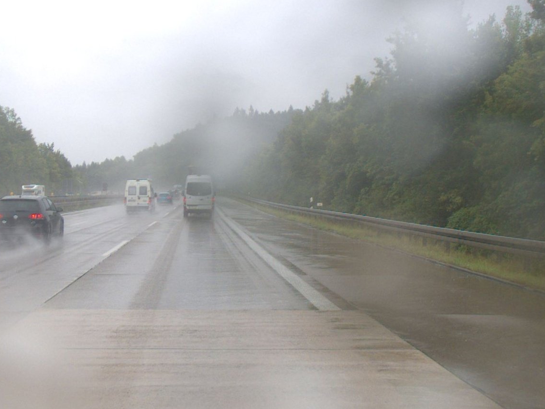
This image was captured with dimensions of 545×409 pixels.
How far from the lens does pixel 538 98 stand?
2461cm

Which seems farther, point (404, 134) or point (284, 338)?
point (404, 134)

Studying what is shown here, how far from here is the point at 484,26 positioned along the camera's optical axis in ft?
107

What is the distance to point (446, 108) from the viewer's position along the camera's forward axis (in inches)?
1255

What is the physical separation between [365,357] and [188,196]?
136 feet

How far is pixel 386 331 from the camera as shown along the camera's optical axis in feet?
28.3

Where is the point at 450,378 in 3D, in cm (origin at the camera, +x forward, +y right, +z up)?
(658, 146, -137)

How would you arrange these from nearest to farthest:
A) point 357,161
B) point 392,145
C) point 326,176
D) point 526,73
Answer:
point 526,73 < point 392,145 < point 357,161 < point 326,176

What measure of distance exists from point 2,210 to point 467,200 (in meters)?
19.3

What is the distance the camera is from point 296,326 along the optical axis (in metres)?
8.81

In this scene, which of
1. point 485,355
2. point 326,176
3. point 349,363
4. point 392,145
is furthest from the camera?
point 326,176

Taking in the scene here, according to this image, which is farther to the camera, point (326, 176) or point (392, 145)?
point (326, 176)

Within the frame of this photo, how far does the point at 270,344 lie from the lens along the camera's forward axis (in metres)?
7.71

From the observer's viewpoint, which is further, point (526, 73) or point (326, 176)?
point (326, 176)

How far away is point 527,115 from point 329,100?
54827 mm

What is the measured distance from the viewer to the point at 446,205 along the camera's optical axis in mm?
31765

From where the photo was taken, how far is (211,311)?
9.82m

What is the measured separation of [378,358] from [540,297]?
666cm

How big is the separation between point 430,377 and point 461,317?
3.45 metres

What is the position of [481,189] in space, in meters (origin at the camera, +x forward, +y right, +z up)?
(32.22, 8.46, 0.61)

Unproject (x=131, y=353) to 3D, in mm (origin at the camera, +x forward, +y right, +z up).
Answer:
(7300, -1337, -1355)

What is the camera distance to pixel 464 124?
30.1m

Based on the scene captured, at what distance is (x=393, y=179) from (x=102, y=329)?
3438 cm
